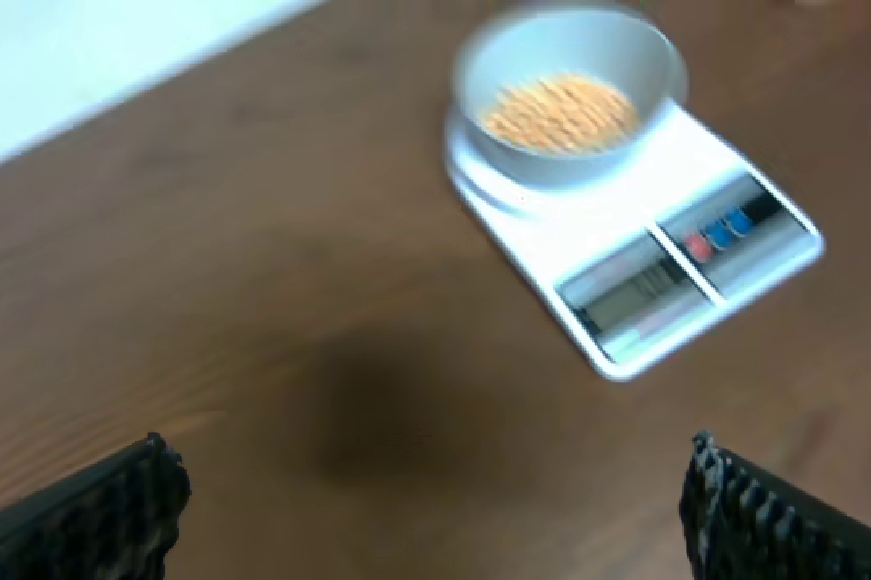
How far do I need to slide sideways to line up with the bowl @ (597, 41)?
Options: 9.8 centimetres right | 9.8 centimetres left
9.8 centimetres right
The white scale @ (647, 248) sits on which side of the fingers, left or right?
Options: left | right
right
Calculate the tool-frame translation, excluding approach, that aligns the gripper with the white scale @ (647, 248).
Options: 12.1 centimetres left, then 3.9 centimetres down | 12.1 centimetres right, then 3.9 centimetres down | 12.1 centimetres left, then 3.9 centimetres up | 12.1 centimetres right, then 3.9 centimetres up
12.1 centimetres right, then 3.9 centimetres down
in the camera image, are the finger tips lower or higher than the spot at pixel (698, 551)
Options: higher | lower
higher
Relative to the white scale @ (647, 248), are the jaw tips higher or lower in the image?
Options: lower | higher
lower
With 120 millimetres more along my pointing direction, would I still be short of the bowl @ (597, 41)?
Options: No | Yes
Yes
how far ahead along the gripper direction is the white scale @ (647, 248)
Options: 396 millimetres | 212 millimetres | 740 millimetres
212 millimetres
